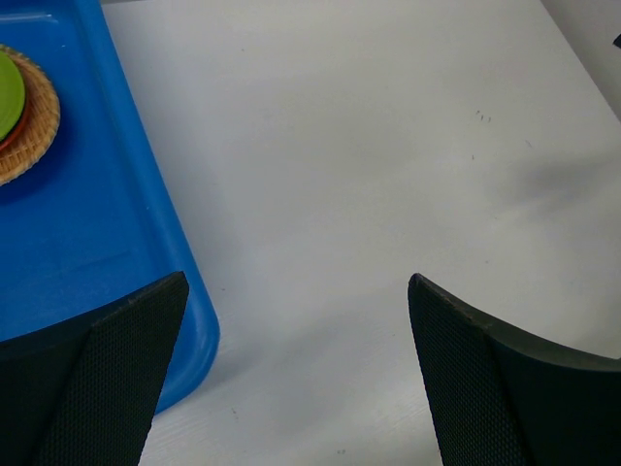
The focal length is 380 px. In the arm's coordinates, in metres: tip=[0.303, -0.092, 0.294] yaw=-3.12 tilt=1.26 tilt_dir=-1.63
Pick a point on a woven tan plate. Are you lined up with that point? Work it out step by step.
Woven tan plate: pixel (42, 120)
Spot straight below the gripper: (240, 344)
Gap right in the picture: about -0.219 m
Gap up in the picture: about 0.206 m
Picture right, in the arm's axes = (cos(yaw), sin(yaw)) = (cos(-3.12), sin(-3.12)) = (-1.000, -0.022)
Picture up, in the arm's axes = (-sin(yaw), cos(yaw)) = (0.022, -1.000)
Move = gap right * picture right + gap up * picture up = -0.219 * (-1.000, -0.022) + 0.206 * (0.022, -1.000) = (0.224, -0.201) m
New position = tip + move = (0.303, -0.092) + (0.224, -0.201) = (0.527, -0.293) m
Length of the move = sqrt(0.224^2 + (-0.201)^2) = 0.301 m
Lined up (within 0.02 m)? 0.301 >= 0.02, so no
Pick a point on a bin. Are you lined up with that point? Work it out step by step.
Bin: pixel (98, 223)
Spot straight below the gripper: (240, 344)
Gap right in the picture: about -0.160 m
Gap up in the picture: about 0.116 m
Picture right, in the arm's axes = (cos(yaw), sin(yaw)) = (cos(-3.12), sin(-3.12)) = (-1.000, -0.022)
Picture up, in the arm's axes = (-sin(yaw), cos(yaw)) = (0.022, -1.000)
Move = gap right * picture right + gap up * picture up = -0.160 * (-1.000, -0.022) + 0.116 * (0.022, -1.000) = (0.163, -0.112) m
New position = tip + move = (0.303, -0.092) + (0.163, -0.112) = (0.466, -0.204) m
Length of the move = sqrt(0.163^2 + (-0.112)^2) = 0.198 m
Lined up (within 0.02 m)? 0.198 >= 0.02, so no
